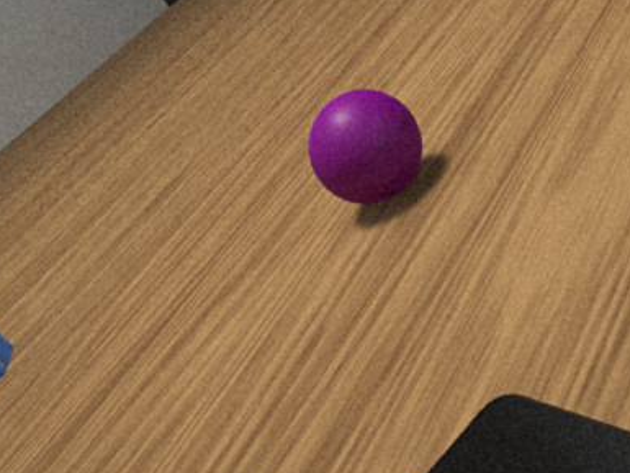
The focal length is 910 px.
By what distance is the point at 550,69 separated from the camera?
538 mm

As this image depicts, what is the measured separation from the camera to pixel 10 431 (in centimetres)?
66.3

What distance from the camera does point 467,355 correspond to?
0.354 metres

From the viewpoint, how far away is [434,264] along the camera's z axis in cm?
43.5

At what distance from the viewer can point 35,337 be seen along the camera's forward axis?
83.8 centimetres
